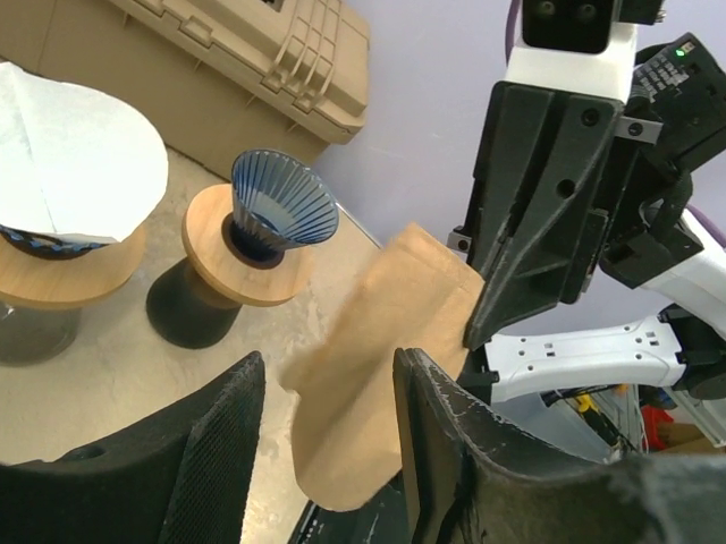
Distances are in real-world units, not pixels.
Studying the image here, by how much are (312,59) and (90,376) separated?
37.9cm

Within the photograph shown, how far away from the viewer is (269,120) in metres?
0.561

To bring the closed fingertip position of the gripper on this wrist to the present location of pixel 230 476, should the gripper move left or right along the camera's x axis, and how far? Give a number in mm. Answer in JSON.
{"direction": "left", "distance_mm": 19}

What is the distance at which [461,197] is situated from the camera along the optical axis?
775 millimetres

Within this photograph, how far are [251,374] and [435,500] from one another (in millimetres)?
55

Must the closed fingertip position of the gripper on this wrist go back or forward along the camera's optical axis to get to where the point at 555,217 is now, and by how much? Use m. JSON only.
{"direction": "forward", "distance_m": 0.060}

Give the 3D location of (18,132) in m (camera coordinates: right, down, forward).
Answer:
(-0.196, -0.080, 0.275)

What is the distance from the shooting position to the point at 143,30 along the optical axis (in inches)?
19.10

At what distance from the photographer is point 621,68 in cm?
22.3

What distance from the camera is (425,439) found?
0.093m

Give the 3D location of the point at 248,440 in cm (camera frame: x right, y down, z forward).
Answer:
(-2.7, 3.9, 11.3)

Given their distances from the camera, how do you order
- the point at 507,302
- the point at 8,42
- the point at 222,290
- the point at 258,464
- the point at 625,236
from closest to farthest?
1. the point at 507,302
2. the point at 625,236
3. the point at 222,290
4. the point at 258,464
5. the point at 8,42

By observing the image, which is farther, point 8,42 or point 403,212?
point 403,212

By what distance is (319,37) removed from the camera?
550 millimetres

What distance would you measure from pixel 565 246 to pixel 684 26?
20.66 inches

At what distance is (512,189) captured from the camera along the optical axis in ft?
0.725

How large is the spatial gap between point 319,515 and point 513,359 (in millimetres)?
254

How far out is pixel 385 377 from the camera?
18.0 centimetres

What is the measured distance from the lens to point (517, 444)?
7.6 centimetres

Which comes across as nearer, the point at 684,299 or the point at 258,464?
the point at 684,299

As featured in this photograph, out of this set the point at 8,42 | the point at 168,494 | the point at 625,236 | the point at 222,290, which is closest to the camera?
the point at 168,494

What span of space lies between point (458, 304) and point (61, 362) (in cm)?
37.3

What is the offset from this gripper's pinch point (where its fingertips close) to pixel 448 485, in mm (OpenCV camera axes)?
(20, 6, -77)

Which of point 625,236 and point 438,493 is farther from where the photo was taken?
point 625,236

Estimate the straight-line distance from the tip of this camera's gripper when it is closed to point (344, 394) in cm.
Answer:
3.8

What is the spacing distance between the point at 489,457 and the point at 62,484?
0.053 m

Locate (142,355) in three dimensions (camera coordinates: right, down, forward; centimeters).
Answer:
(-20.8, 7.9, 45.7)
